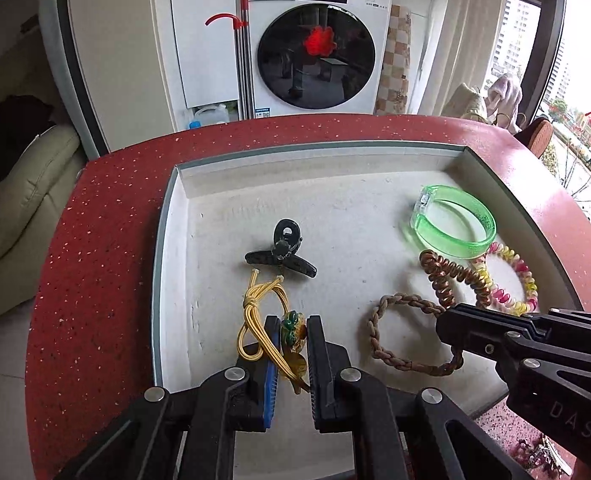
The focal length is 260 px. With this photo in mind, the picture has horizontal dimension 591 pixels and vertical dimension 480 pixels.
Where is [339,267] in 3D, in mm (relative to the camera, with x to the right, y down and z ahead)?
(29, 18, 168)

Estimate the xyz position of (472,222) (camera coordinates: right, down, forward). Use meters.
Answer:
(0.162, -0.018, 0.201)

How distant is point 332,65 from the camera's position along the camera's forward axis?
36.50 inches

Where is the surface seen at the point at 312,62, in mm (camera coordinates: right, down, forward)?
(72, -737, 905)

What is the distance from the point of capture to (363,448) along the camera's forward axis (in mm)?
48

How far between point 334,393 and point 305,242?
119 millimetres

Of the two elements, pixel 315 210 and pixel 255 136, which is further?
pixel 255 136

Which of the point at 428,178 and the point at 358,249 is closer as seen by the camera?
the point at 358,249

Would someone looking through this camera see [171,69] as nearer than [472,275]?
No

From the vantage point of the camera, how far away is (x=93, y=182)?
241 mm

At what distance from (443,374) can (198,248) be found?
178mm

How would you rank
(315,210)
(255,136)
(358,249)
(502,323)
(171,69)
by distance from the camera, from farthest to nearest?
1. (171,69)
2. (255,136)
3. (315,210)
4. (358,249)
5. (502,323)

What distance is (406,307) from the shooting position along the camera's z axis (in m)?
0.149

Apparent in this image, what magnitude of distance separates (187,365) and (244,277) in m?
0.066

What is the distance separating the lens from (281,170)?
213 mm

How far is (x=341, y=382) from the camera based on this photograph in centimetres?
7.3

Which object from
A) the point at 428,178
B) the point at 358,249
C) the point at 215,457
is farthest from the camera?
the point at 428,178

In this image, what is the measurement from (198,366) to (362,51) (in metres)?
1.214

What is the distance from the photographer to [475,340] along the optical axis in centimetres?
9.9

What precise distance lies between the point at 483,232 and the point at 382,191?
10.4cm

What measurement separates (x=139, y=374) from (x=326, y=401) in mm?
121

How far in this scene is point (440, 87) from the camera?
2.953ft

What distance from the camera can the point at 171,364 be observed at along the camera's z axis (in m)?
0.108
